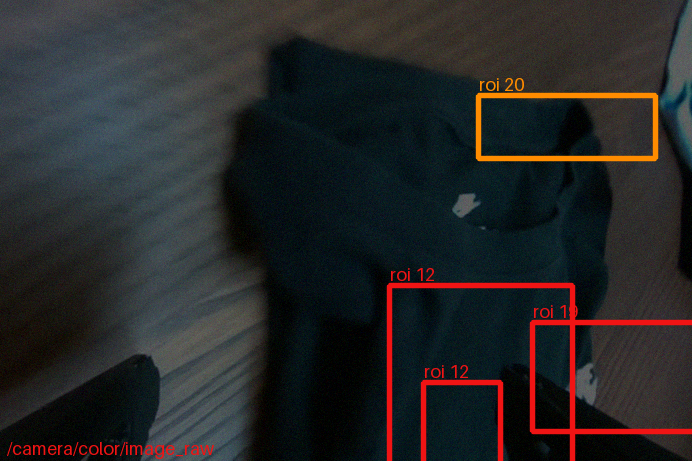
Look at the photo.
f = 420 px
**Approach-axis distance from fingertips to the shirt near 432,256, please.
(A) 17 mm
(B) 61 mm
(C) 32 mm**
B

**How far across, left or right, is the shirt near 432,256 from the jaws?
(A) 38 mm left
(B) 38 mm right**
B

